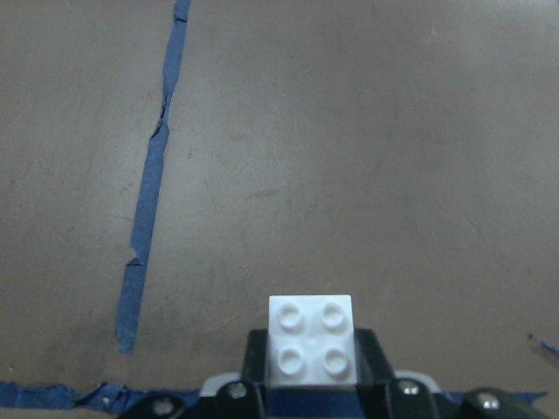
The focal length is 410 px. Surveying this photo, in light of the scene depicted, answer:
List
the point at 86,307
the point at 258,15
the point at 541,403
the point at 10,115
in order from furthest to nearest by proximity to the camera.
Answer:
the point at 258,15 → the point at 10,115 → the point at 86,307 → the point at 541,403

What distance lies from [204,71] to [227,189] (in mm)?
79

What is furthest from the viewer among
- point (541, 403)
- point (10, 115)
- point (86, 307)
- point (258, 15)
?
point (258, 15)

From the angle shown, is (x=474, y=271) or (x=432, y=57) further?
(x=432, y=57)

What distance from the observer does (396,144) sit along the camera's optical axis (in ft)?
0.693

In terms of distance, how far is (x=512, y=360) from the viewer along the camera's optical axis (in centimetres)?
16.7

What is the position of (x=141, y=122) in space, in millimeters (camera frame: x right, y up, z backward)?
(-76, 48, -222)

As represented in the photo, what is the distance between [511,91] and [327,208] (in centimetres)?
12.5

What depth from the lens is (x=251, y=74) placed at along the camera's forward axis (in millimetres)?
233

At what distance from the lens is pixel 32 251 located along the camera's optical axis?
0.634 feet

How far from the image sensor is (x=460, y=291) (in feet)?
0.588

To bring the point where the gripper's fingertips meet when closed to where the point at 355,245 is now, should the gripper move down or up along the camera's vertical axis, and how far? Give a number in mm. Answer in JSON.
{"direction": "up", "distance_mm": 41}

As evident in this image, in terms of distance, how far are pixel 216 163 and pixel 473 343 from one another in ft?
0.476

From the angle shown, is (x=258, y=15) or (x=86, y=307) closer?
(x=86, y=307)

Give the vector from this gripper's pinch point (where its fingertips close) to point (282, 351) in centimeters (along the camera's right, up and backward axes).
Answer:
(-1.1, 0.7, 1.6)

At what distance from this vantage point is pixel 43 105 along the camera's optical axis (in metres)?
0.229

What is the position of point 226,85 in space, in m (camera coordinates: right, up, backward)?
(-0.031, 0.071, -0.231)

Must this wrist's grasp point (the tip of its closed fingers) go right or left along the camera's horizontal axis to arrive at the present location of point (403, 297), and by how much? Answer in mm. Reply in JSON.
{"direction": "right", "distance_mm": 42}

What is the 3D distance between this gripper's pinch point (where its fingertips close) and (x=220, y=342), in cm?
4.0

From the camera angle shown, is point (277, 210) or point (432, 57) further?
point (432, 57)

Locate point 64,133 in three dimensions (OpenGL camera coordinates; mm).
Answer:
(-118, 42, -221)

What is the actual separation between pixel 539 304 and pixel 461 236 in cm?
4.2

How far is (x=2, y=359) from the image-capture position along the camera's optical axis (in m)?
0.174

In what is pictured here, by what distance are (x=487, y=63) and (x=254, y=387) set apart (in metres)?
0.217

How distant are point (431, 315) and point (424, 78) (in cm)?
13.1

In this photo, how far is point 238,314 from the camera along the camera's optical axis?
0.585 ft

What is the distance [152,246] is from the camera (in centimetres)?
19.3
